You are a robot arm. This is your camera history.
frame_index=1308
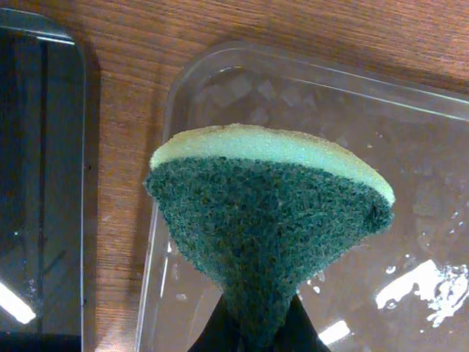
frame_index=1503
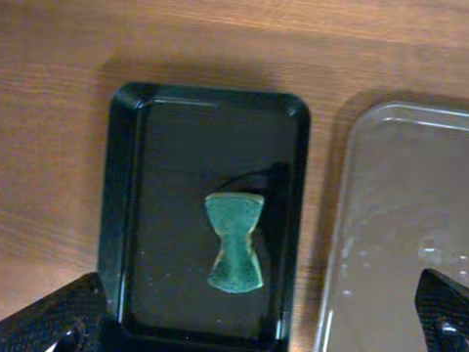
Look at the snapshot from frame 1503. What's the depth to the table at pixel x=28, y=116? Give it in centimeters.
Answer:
Somewhere near 36.7 centimetres.
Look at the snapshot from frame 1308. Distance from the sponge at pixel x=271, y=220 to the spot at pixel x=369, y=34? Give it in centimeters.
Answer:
My estimate is 19.9 centimetres.
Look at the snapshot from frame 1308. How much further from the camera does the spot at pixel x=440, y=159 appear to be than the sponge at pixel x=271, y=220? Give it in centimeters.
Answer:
I'd say 16.6 centimetres.
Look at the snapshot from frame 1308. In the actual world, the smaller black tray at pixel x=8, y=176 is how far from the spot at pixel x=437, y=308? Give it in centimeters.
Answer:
~36.6 centimetres
